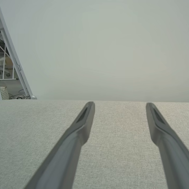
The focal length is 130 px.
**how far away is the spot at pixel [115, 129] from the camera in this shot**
0.317 m

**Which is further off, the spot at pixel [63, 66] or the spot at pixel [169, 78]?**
the spot at pixel [63, 66]

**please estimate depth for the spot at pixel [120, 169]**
0.227 m

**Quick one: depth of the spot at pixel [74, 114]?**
0.413 m

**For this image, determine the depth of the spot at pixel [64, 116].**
0.416 m

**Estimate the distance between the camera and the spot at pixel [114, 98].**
0.707 m

